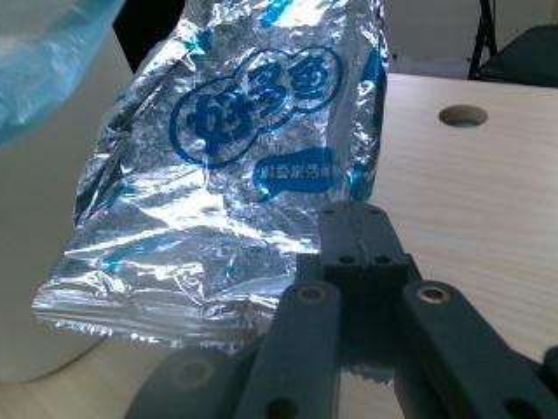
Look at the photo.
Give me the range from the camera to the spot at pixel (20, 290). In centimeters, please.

22.8 cm

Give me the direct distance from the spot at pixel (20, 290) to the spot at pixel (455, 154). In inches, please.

13.7 in

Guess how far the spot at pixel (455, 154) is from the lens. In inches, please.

13.6 in

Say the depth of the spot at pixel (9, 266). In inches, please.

8.6 in

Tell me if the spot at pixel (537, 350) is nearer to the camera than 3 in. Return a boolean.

false

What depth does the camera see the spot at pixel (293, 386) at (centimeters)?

5.0 cm

